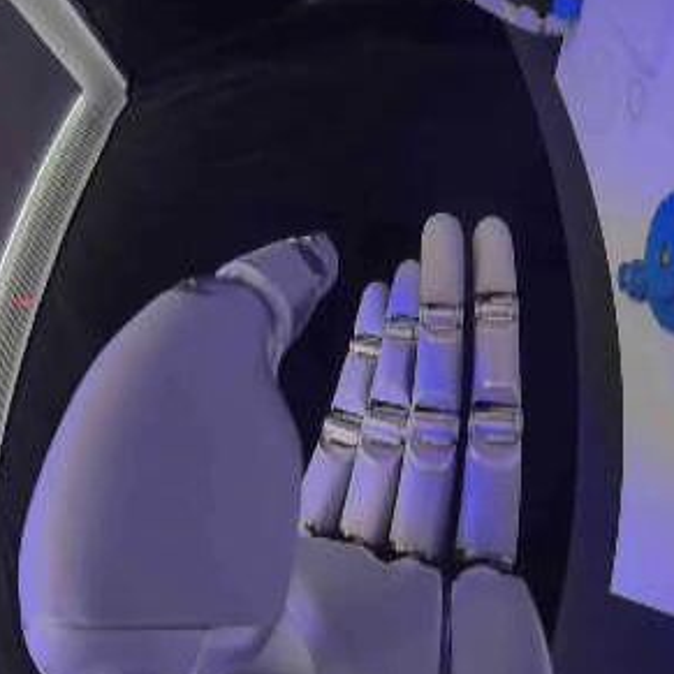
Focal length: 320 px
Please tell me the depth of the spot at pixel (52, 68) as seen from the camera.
The distance between the lens and the spot at pixel (52, 68) is 963 mm.
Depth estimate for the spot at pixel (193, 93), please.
The depth at the spot at pixel (193, 93) is 1078 mm.
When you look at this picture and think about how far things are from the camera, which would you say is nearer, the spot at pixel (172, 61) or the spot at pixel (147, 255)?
In this photo, of the spot at pixel (172, 61) and the spot at pixel (147, 255), the one closer to the camera is the spot at pixel (147, 255).
